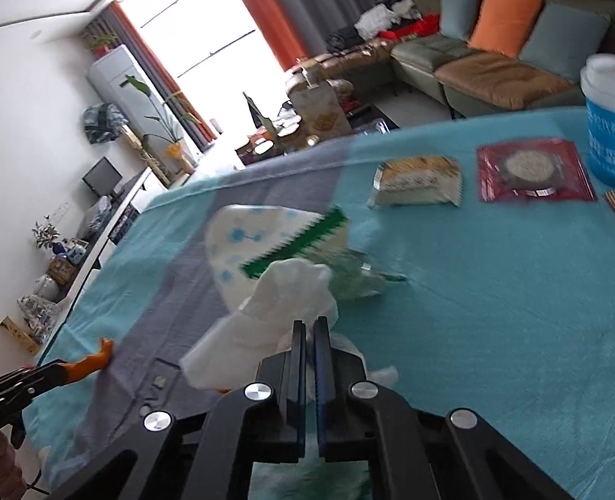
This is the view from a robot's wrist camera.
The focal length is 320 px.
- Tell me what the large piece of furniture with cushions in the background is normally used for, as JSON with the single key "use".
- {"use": "sitting"}
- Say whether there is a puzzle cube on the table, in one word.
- No
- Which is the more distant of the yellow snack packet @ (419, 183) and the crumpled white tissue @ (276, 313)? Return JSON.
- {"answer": "yellow snack packet"}
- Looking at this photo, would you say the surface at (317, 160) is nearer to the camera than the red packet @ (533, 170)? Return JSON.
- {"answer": false}
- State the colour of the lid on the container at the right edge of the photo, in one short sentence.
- The lid is white.
